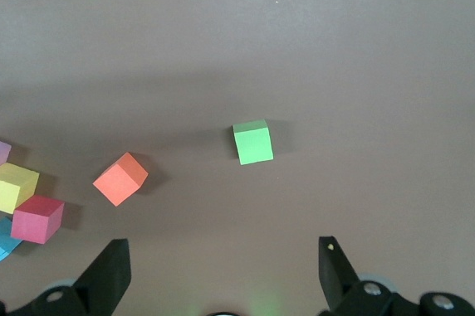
Q1. If a sideways scanning beam hits the orange block seen at column 124, row 177 after the green cube seen at column 252, row 135, is it travelling toward the left or right?
A1. Left

Q2. To keep a napkin apart from the yellow block seen at column 8, row 185, which side of the photo, right or left, should it be placed on?
A2. Right

Q3. In a copy of this image mirrored left-to-right, is the pink block seen at column 38, row 216 to the right or left of the orange block seen at column 124, row 177?
A3. Right

Q4. Supposing the image were spun a quarter turn twice, would the yellow block seen at column 8, row 185 lie to the right or left of the green cube seen at column 252, row 135?
A4. Right

Q5. Panning which way, left or right, would be sensible if you want the pink block seen at column 38, row 216 centred in the shot?
A5. Left

